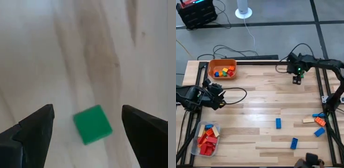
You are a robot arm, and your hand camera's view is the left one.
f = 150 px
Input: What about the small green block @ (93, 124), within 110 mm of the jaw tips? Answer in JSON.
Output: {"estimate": true}
